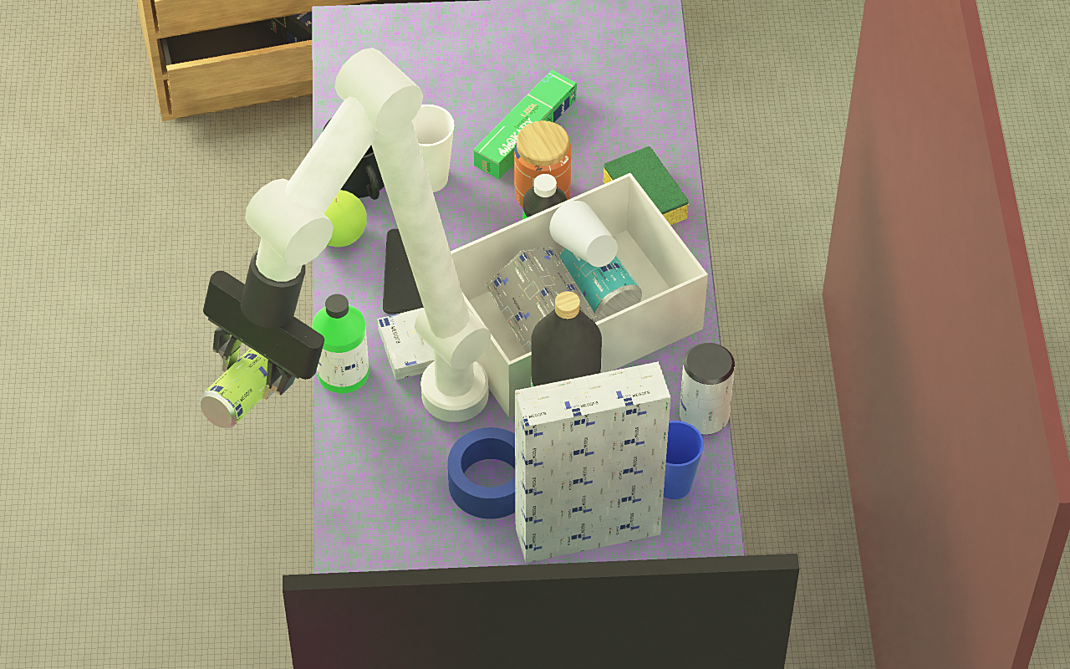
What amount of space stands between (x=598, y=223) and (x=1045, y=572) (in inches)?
33.19

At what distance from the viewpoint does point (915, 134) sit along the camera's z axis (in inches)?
144.27

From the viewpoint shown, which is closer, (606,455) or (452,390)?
(606,455)

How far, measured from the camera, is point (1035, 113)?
4.89 m

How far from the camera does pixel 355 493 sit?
347.3 cm

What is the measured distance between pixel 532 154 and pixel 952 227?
0.59m

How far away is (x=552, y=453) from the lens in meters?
3.23

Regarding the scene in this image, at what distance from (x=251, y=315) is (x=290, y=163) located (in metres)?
1.77

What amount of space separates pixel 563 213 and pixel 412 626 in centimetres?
76.0

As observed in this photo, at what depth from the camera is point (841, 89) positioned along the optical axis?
4.92m

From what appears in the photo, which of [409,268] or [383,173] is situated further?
[409,268]

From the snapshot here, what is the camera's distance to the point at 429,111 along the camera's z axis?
12.222ft

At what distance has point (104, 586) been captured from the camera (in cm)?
428.7

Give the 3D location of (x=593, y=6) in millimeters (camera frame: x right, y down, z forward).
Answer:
(88, -487, 3988)

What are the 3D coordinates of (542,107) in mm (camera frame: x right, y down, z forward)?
(11, -323, 3820)

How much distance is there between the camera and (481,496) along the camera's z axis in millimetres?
3414

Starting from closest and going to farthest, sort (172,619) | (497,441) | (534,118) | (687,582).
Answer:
(687,582)
(497,441)
(534,118)
(172,619)
